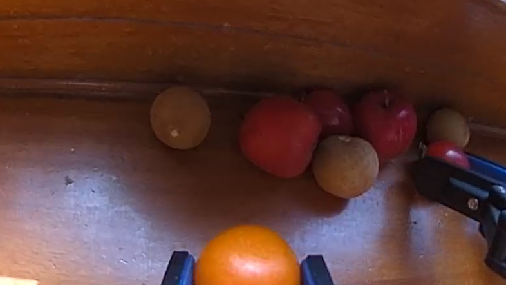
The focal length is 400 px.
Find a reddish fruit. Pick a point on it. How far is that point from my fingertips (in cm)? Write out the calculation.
Where the fingertips would meet: pixel (242, 265), depth ≈ 13.1 cm
Reddish fruit: pixel (279, 131), depth ≈ 14.7 cm
Forward = object depth - fingertip depth = 14.7 - 13.1 = 1.6 cm
Right of the fingertips ≈ 1.4 cm
Down from the fingertips ≈ -4.6 cm
Straight-line distance = sqrt(forward^2 + right^2 + down^2) = sqrt(1.6^2 + 1.4^2 + (-4.6)^2) = 5.1 cm
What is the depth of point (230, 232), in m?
0.120
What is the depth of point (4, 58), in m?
0.142
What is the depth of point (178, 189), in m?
0.155
